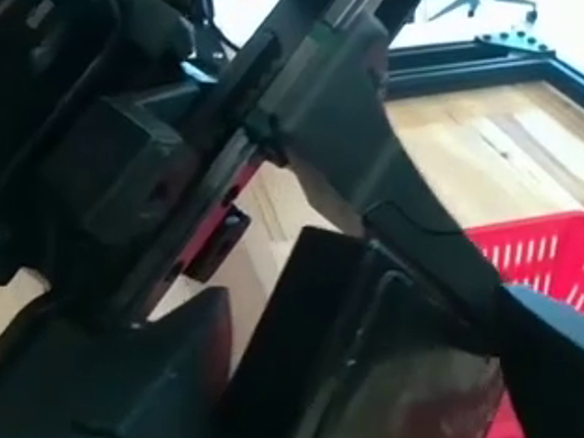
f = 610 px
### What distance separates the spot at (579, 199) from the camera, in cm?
Looks like 43.6 centimeters.

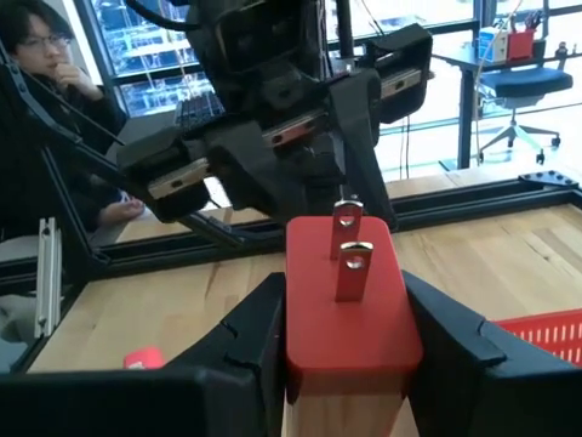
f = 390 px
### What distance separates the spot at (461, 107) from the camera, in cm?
Looks like 258.0 centimeters.

